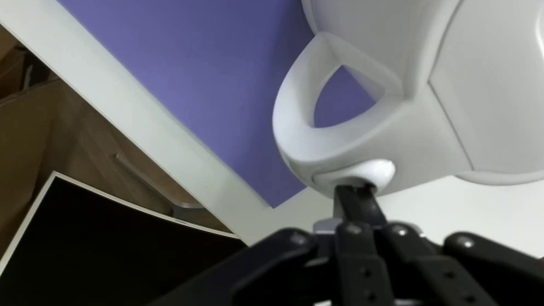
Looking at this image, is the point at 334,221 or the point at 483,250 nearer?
the point at 483,250

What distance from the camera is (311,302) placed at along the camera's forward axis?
0.122 meters

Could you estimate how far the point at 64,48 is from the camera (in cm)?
30.0

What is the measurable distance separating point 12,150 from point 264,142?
0.612 m

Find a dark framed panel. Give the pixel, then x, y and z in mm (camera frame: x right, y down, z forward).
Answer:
[111, 259], at (-378, 253, 944)

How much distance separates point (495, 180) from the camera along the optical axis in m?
0.167

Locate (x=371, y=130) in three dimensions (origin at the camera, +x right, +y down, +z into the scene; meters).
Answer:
(0.039, -0.009, 0.158)

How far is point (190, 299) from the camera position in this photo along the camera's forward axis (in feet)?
0.303

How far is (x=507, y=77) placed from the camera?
0.139 meters

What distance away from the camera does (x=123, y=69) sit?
1.027 ft

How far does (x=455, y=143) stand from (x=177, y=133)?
24.8cm

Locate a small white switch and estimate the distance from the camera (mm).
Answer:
(381, 171), 162 mm

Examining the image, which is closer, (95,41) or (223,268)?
(223,268)

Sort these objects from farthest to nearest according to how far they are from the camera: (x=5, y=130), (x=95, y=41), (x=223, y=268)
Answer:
(x=5, y=130) → (x=95, y=41) → (x=223, y=268)

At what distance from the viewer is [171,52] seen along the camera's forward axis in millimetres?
308

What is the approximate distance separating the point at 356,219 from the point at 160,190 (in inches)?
45.83

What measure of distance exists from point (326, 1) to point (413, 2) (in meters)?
0.101

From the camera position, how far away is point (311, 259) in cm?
11.9

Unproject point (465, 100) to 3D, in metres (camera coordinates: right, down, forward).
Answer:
(0.070, -0.019, 0.144)
